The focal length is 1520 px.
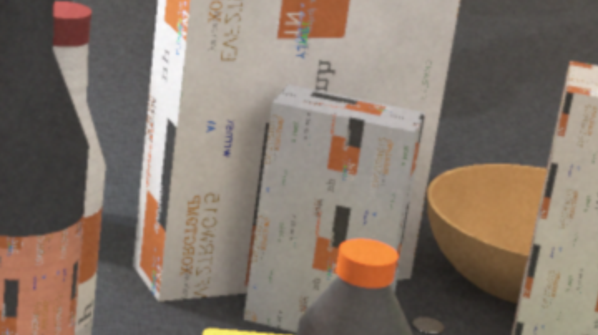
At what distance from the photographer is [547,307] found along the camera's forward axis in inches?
37.71

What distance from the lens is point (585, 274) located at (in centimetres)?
94.5

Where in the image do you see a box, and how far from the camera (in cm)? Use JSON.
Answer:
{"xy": [294, 9], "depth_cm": 97.6}

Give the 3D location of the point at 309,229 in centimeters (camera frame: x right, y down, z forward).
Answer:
(0.7, 4.0, 98.1)

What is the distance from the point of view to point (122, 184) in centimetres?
119.5

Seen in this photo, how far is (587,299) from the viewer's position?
0.951 meters

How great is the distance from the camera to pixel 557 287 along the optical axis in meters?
0.952

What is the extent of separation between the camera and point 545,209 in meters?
0.935

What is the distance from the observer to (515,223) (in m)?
1.176

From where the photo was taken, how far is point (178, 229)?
100.7 cm
